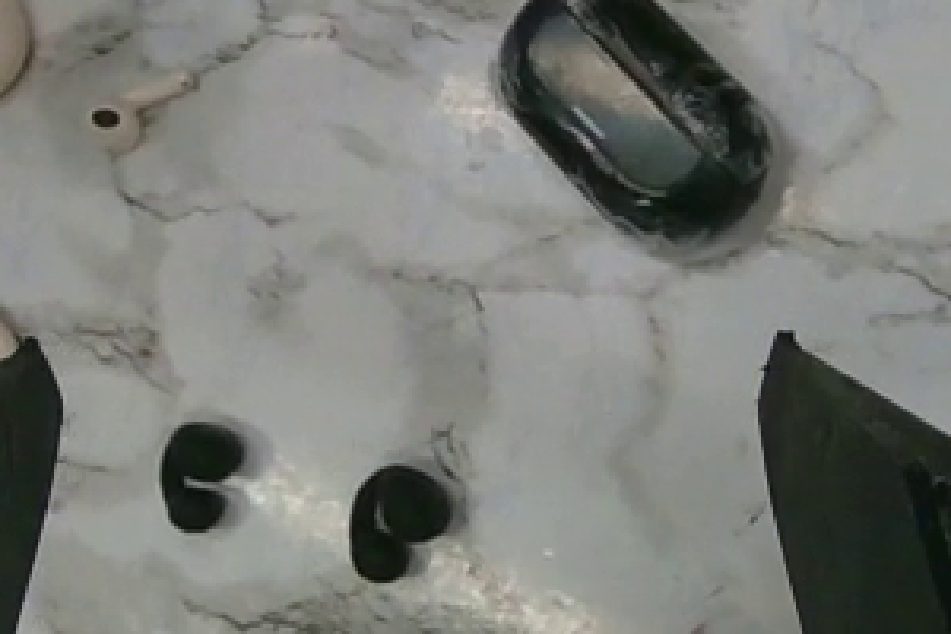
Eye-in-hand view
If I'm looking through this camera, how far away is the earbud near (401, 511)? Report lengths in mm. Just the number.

281

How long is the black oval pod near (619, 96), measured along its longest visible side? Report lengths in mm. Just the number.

65

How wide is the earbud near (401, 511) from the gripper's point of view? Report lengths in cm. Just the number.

2.7

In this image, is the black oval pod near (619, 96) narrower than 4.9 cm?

Yep

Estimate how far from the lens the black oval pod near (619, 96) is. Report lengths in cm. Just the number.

25.8

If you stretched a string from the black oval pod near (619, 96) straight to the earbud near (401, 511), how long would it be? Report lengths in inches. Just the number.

4.1

